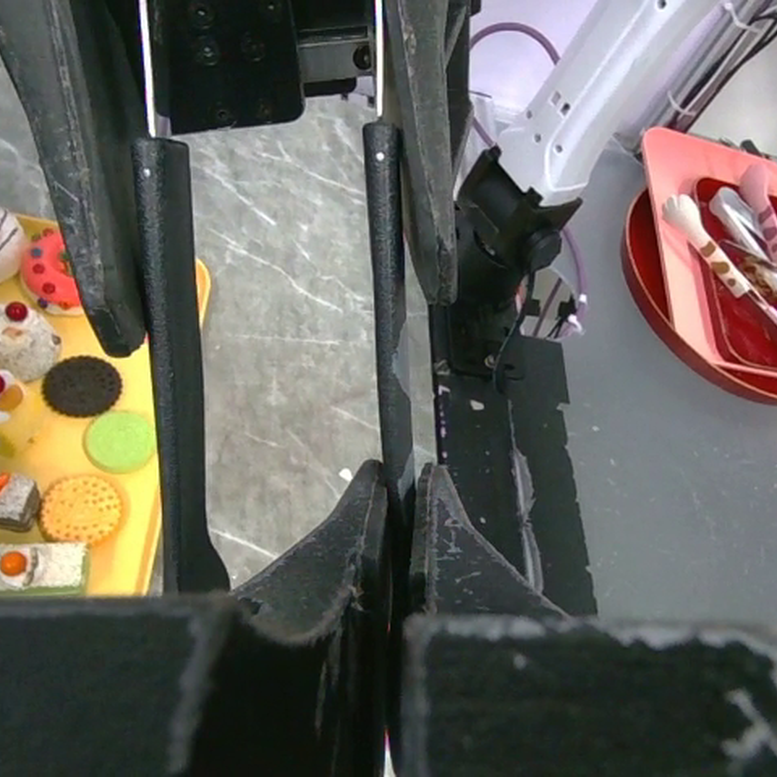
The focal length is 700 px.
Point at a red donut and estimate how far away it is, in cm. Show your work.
Pixel: (49, 282)
Edge pixels: (36, 238), (57, 314)
Size in the image = √((57 − 36)² + (314 − 238)²) = 79 px
True size ≈ 5.8 cm
Depth = focal length × true size ÷ size in the image = 700 × 5.8 ÷ 79 = 51.4 cm
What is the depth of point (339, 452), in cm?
53.0
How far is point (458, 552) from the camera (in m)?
0.094
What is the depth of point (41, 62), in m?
0.103
